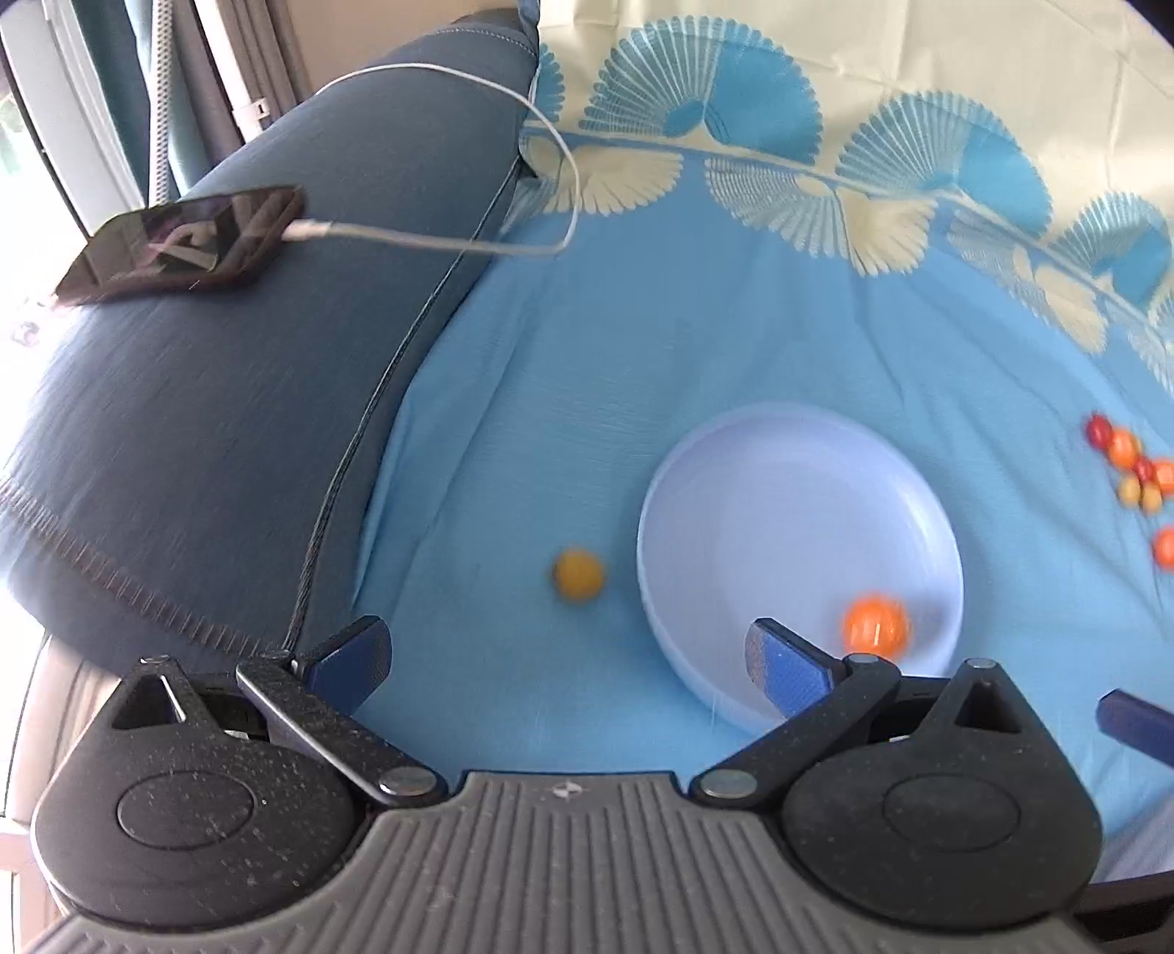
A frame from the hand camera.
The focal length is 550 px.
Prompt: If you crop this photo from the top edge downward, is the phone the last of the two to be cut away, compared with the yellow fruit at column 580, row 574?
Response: no

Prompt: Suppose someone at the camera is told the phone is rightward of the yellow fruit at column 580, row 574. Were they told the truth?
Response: no

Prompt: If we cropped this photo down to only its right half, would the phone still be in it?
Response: no

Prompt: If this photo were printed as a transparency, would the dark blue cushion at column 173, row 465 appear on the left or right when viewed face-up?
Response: left

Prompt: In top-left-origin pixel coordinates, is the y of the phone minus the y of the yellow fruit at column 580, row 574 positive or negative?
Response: negative

